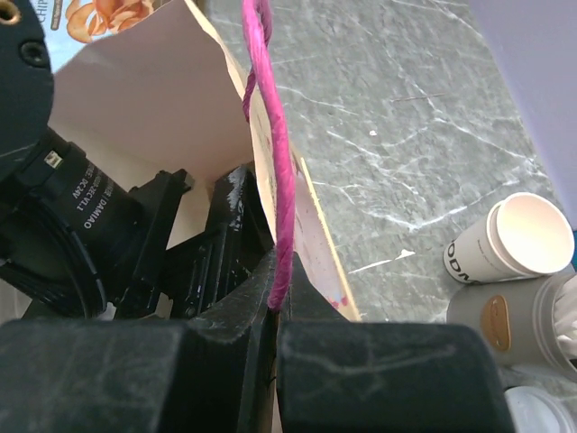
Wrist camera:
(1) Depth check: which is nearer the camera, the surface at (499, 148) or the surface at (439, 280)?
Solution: The surface at (439, 280)
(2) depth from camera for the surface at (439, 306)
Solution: 46.1 centimeters
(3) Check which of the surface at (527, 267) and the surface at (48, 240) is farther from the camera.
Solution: The surface at (527, 267)
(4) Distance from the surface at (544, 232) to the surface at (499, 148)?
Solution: 22.3 centimeters
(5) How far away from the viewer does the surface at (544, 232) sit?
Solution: 37.4 centimeters
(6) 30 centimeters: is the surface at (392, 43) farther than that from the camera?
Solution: Yes
